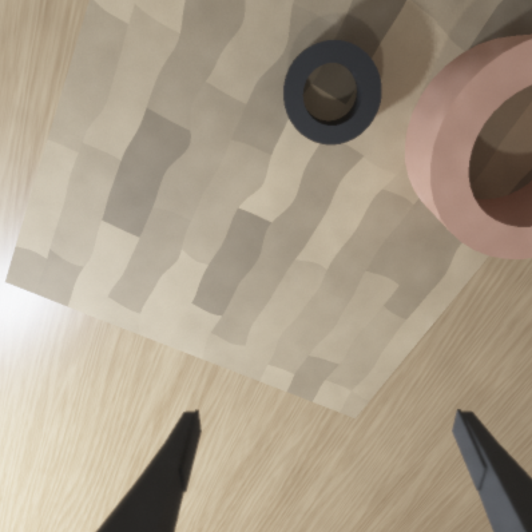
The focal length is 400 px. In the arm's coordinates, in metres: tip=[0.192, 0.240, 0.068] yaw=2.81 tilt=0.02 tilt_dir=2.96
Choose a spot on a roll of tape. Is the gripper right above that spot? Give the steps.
Roll of tape: pixel (361, 102)
Going straight down, the gripper lands at: (303, 211)
Offset right in the image: about 0.030 m
Offset up in the image: about 0.070 m
Image right, in the arm's axes = (cos(yaw), sin(yaw)) = (cos(2.81), sin(2.81)) = (-0.946, 0.326)
Image up, in the arm's axes = (-sin(yaw), cos(yaw)) = (-0.326, -0.946)
Move = offset right * image right + offset up * image up = 0.030 * (-0.946, 0.326) + 0.070 * (-0.326, -0.946) = (-0.051, -0.056) m
Target = tip + move = (0.192, 0.240) + (-0.051, -0.056) = (0.141, 0.184) m
Length of the move = sqrt((-0.051)^2 + (-0.056)^2) = 0.076 m
Lined up (within 0.02 m)? 0.076 >= 0.02, so no
